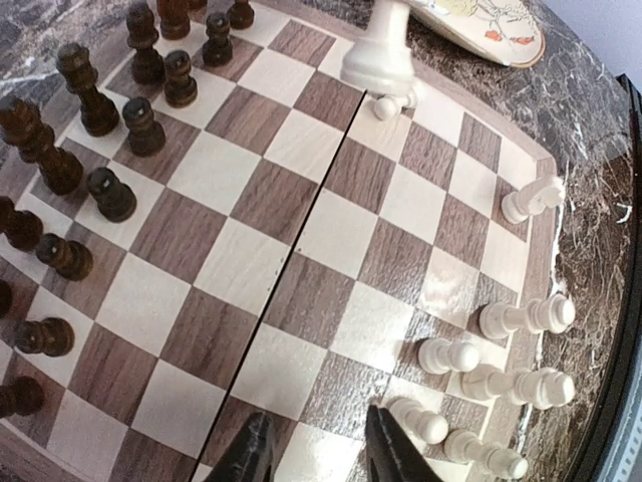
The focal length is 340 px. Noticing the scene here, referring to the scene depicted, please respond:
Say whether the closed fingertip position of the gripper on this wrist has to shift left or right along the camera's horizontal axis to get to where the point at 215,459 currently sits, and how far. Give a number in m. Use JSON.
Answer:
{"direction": "left", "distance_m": 0.039}

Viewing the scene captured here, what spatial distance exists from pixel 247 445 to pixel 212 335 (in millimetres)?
55

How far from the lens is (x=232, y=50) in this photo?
15.1 centimetres

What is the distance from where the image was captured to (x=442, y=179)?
0.539 feet

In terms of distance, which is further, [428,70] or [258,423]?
[428,70]

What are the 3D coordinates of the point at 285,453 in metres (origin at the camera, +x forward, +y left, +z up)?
(0.116, 0.010, -0.081)

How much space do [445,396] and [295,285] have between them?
85 mm

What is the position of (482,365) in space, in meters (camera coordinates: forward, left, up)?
(0.139, -0.078, -0.056)

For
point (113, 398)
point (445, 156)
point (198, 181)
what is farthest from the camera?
point (445, 156)

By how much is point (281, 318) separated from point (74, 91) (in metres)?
0.120

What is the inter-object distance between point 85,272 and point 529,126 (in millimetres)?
313

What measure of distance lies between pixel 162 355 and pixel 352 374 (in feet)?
0.242

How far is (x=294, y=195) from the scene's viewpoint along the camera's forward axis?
0.468ft

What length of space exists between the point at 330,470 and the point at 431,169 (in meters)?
0.146

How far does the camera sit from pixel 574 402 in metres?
0.182

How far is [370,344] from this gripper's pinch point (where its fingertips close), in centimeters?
4.9

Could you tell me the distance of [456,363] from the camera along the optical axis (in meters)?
0.116

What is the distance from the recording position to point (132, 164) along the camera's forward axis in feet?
0.427

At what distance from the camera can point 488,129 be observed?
18.4cm

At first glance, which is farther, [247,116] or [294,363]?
[247,116]

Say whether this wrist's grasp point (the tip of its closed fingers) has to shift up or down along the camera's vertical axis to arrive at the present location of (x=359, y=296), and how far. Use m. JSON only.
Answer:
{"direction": "up", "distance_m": 0.032}

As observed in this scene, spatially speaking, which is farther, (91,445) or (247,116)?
(247,116)

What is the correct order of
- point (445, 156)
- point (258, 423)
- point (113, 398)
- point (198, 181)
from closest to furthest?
1. point (258, 423)
2. point (113, 398)
3. point (198, 181)
4. point (445, 156)

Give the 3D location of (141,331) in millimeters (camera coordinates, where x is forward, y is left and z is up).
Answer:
(115, 64, -33)

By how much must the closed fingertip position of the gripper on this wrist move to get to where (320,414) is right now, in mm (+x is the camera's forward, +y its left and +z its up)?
(30, -1, -13)

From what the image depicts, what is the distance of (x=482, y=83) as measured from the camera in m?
0.233

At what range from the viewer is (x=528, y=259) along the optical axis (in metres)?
0.167
